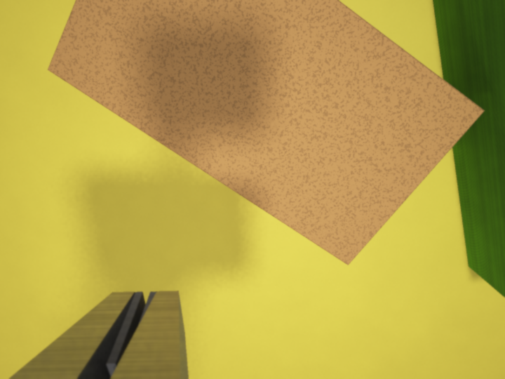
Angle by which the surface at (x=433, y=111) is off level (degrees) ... 0
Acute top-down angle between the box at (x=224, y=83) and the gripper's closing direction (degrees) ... 34
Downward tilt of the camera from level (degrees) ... 73
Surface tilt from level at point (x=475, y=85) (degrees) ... 90
